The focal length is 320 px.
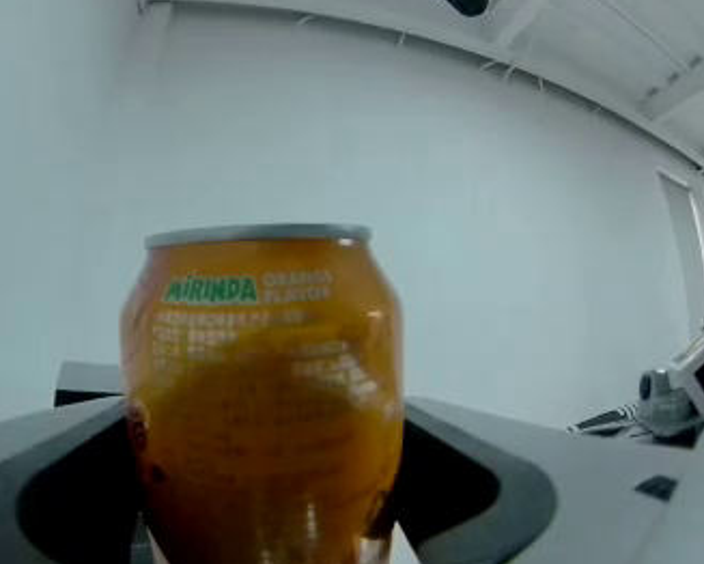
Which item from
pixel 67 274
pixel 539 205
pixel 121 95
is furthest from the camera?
pixel 539 205

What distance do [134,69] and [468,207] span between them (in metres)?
1.70

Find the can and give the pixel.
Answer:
[268, 446]

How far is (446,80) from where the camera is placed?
170.4 centimetres

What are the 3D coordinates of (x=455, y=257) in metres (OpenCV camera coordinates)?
(0.472, -0.106, 1.519)

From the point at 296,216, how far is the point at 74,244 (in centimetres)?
85.4

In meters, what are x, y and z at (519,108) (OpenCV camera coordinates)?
(1.125, -1.045, 1.899)

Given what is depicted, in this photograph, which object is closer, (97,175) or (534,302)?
(97,175)

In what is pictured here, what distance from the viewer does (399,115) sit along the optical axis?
153.7 cm

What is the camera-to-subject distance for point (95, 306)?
35.85 inches

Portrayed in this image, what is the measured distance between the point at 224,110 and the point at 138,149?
419 millimetres

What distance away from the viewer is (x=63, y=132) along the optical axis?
0.68 m

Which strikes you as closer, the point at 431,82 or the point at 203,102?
the point at 203,102

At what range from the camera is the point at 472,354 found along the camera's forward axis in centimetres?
148.4

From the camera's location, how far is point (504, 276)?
1.61 metres

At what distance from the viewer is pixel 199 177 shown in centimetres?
113.7

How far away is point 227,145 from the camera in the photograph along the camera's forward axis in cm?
119.7

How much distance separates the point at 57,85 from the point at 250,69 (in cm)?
91.5
